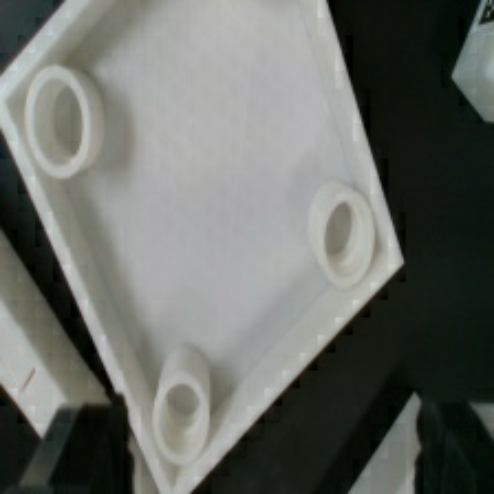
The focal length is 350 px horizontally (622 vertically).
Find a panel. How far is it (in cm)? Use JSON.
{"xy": [210, 221], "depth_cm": 21.9}
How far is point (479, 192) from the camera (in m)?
0.235
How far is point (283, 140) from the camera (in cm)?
21.7
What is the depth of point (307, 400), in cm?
24.1
